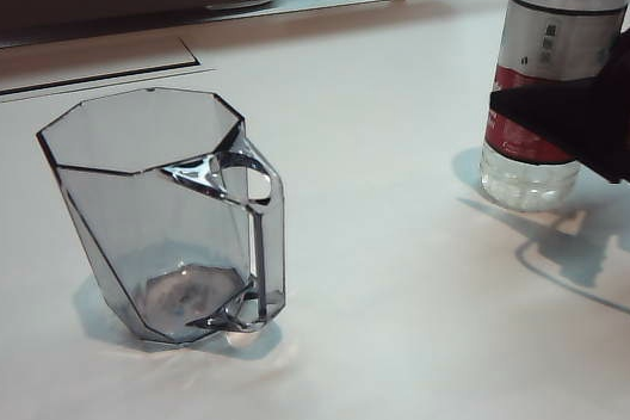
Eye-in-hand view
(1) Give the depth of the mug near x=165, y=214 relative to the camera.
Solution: 8.7in
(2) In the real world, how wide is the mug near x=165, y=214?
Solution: 3.6in
